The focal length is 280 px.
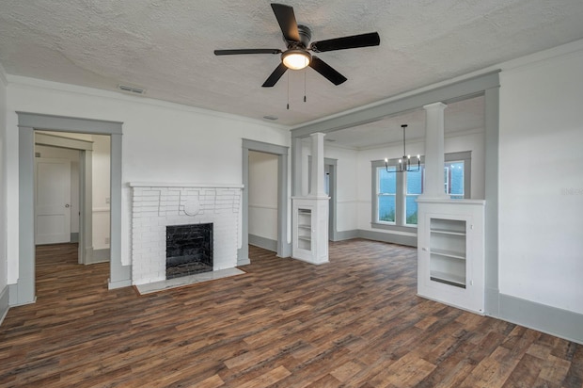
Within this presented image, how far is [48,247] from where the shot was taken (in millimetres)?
6976

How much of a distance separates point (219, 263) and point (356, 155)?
556cm

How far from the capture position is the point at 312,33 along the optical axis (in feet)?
8.49

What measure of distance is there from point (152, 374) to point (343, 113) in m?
4.52

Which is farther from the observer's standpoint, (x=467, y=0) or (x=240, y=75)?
(x=240, y=75)

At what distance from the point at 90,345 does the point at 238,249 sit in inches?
117

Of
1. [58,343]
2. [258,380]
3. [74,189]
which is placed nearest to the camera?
[258,380]

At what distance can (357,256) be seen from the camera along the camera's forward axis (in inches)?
243

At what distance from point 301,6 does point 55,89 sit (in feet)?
11.8

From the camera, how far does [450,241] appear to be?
382 centimetres

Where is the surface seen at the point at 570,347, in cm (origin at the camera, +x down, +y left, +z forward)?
(144, -263, 261)

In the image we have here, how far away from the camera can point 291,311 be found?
11.0 ft

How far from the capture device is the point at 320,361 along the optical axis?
2.38 meters

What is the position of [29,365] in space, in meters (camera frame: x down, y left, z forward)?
(1.41, 2.16, 2.32)

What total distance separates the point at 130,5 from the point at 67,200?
738cm

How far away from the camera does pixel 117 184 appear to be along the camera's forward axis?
13.7 feet

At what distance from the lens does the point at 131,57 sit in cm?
307

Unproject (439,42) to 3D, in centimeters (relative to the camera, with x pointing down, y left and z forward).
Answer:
(-151, -148, 275)

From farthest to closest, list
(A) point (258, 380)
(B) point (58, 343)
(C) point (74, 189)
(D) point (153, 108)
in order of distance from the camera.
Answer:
(C) point (74, 189) → (D) point (153, 108) → (B) point (58, 343) → (A) point (258, 380)

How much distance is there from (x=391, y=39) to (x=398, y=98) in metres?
1.61

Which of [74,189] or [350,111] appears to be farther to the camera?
[74,189]

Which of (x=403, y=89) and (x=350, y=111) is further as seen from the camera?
(x=350, y=111)

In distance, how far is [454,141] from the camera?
641 centimetres
